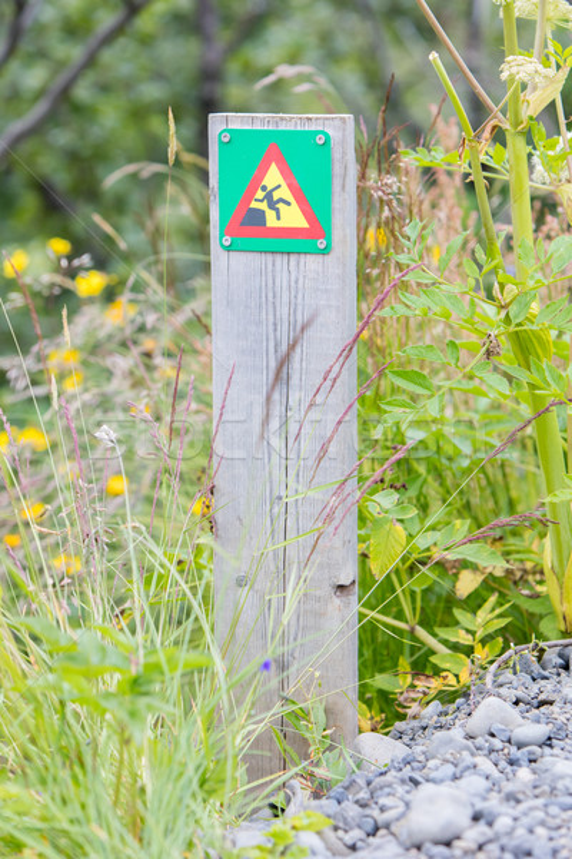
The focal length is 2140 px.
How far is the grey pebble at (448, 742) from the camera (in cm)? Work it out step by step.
Edge pixels: (428, 752), (472, 745)
Physical size ≈ 4.2 cm
Apparent size = √((472 - 428)² + (752 - 745)²) = 45 px
Depth = focal length × physical size / apparent size = 2140 × 4.2 / 45 = 199.7 cm
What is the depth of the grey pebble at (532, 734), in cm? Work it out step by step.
Edge pixels: (510, 736), (549, 733)
Physical size ≈ 3.7 cm
Apparent size = √((549 - 510)² + (736 - 733)²) = 39 px
Depth = focal length × physical size / apparent size = 2140 × 3.7 / 39 = 203.0 cm
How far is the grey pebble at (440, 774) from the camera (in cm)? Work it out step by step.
Edge pixels: (428, 776), (455, 772)
Physical size ≈ 2.5 cm
Apparent size = √((455 - 428)² + (776 - 772)²) = 27 px
Depth = focal length × physical size / apparent size = 2140 × 2.5 / 27 = 198.1 cm
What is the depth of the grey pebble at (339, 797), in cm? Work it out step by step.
Edge pixels: (330, 801), (347, 792)
Physical size ≈ 1.8 cm
Apparent size = √((347 - 330)² + (801 - 792)²) = 19 px
Depth = focal length × physical size / apparent size = 2140 × 1.8 / 19 = 202.7 cm
